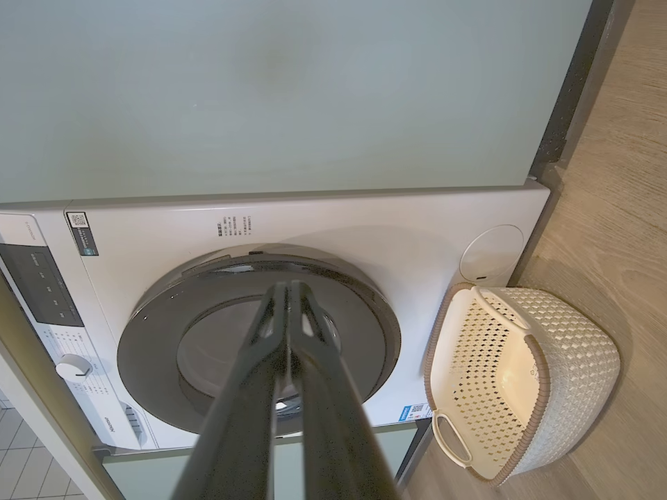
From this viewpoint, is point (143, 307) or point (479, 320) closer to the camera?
point (143, 307)

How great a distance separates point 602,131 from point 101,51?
2.100 feet

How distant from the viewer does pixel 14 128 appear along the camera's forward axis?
0.312 meters

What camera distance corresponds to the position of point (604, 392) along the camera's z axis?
18.70 inches

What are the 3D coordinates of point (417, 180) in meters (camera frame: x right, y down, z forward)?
(0.114, -0.096, 0.483)

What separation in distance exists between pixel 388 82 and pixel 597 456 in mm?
609

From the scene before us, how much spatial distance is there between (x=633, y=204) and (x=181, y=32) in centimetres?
58.0

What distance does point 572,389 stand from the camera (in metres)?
0.447

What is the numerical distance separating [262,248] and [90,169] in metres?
0.234

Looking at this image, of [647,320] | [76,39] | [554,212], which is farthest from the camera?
[554,212]

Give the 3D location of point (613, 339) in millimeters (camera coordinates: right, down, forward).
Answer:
(383, 124, 501)

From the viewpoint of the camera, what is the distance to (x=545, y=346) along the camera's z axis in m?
0.440

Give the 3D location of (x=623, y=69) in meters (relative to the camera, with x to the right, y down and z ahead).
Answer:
(0.384, -0.240, 0.476)

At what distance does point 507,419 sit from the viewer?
661 millimetres

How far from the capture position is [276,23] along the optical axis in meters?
0.342

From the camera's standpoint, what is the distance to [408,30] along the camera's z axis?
1.246ft

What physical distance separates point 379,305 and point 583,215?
0.330 m

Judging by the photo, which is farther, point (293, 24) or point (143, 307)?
point (143, 307)

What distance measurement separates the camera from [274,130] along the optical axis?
0.397 meters

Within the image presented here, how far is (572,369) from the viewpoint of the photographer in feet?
1.452

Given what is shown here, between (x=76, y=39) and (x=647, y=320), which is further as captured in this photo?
(x=647, y=320)

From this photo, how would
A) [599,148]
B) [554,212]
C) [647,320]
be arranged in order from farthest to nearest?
[554,212] → [599,148] → [647,320]

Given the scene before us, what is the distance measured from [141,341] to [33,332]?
181 millimetres
